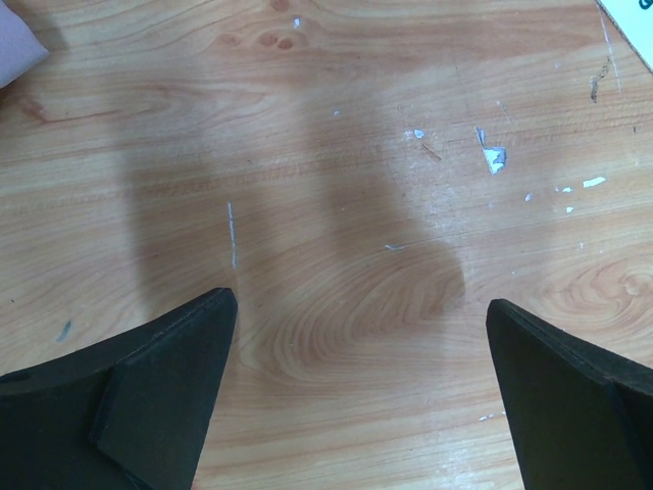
Input: What is the depth value of the spot at pixel <427, 266> (inches)?
Output: 6.3 inches
Input: Please give distance of the spot at pixel <336, 256> from the spot at pixel <458, 445>. Report lengths in inches.
Output: 4.0 inches
Input: How far is the spot at pixel <336, 256> from where the picture was taken (inches)?
Output: 6.1 inches
Input: From where the camera is, is the spot at pixel <137, 376> the more distant one compared to the spot at pixel <245, 33>? (Y/N)
Output: N
Input: Need depth of the spot at pixel <327, 286> from the camera. Report lengths in inches.
Output: 6.2 inches
Input: How far does the spot at pixel <245, 33> sit from the spot at pixel <137, 376> (inches)?
Output: 4.0 inches
Input: Quick one: depth of the spot at pixel <437, 449> (inches)?
Output: 7.2 inches
Input: Give me the range from the camera to the spot at pixel <458, 445>. Report lengths in inches.
Output: 7.2 inches
